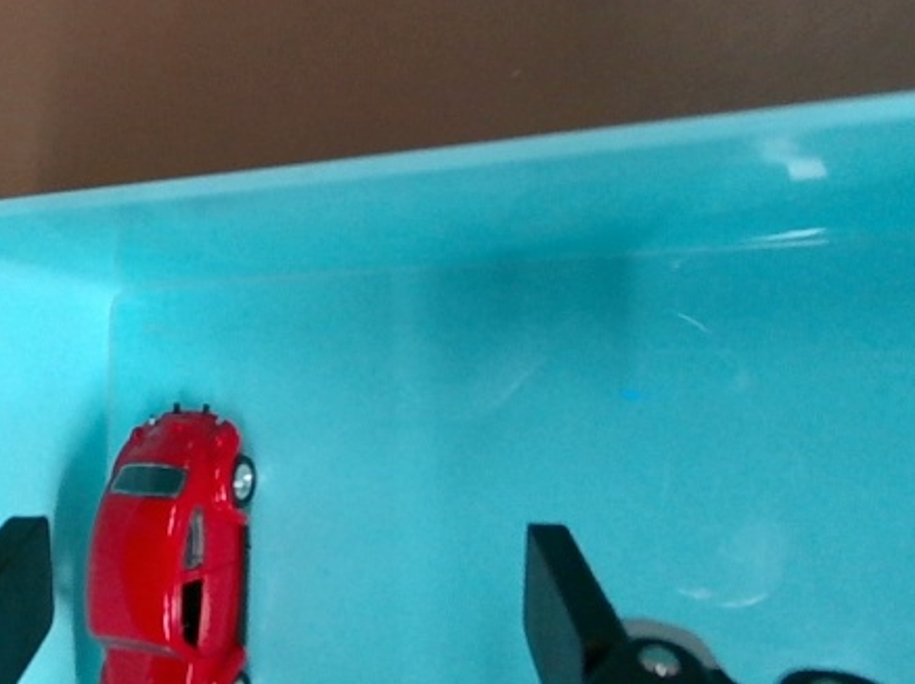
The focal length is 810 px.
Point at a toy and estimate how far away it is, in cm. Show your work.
Position in the image: (168, 557)
Edges: (89, 573), (246, 576)
Span in pixels = √((246 - 89)² + (576 - 573)²) = 157 px
Physical span ≈ 5.3 cm
Depth = focal length · physical span / span in pixels = 810 · 5.3 / 157 = 27.3 cm
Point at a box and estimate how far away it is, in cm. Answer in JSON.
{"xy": [712, 342], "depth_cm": 24.1}
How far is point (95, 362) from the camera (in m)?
0.310
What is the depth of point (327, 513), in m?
0.279
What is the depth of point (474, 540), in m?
0.262
